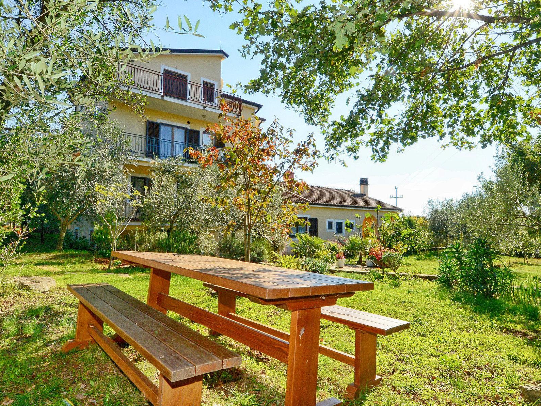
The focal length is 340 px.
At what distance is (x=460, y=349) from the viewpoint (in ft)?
14.1

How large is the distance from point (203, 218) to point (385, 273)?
6900 mm

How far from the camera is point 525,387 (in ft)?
9.87

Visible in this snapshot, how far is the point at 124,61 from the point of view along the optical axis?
2.82 metres

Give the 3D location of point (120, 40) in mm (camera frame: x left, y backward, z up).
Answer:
(1202, -2666, 1299)

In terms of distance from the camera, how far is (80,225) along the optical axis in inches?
653

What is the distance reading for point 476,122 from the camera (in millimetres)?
6333

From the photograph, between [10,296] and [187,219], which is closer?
[10,296]

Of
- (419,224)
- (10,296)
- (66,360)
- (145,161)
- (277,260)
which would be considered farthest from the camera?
(419,224)

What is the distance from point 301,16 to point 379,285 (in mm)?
7025

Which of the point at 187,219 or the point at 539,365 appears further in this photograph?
the point at 187,219

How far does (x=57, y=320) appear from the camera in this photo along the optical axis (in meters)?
4.78

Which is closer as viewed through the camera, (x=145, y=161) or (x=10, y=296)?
(x=10, y=296)

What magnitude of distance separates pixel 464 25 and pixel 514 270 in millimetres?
10346

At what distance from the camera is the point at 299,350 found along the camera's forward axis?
2.40 metres

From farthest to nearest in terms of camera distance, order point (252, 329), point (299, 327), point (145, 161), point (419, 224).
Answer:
point (419, 224) → point (145, 161) → point (252, 329) → point (299, 327)

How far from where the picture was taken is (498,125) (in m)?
6.29

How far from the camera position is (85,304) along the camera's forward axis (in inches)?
140

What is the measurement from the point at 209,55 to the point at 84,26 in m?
13.9

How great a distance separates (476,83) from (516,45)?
1.03 m

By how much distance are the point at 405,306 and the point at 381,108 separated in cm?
383

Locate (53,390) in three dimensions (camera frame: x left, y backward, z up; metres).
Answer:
(1.86, -2.96, -1.61)

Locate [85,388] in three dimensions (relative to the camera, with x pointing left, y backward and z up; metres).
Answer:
(1.62, -3.02, -1.63)
